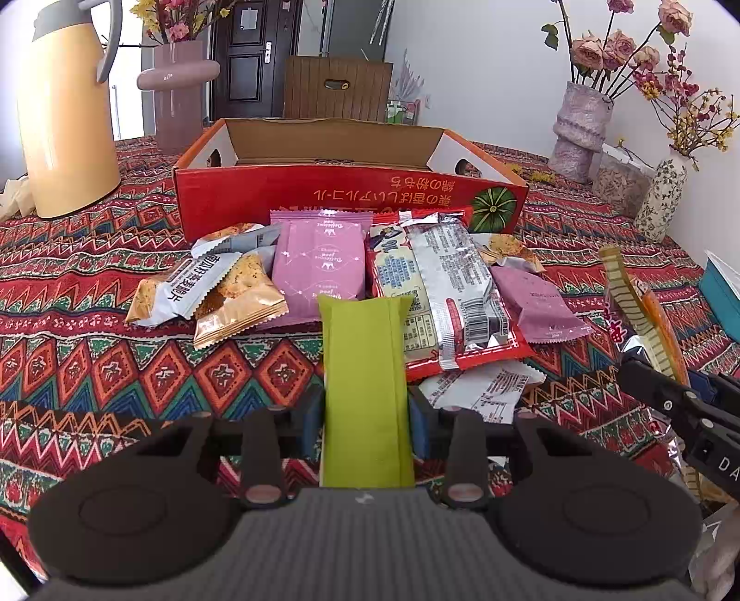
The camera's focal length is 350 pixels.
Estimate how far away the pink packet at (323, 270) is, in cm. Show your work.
Real size ≈ 6.0 cm
Edges: (273, 266), (364, 274)
Apparent size = √((364 − 273)² + (274 − 266)²) = 91 px
Depth = focal length × real size ÷ apparent size = 350 × 6.0 ÷ 91 = 23.1 cm
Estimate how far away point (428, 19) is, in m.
1.579
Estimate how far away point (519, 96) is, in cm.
100.5
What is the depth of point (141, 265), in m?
0.244
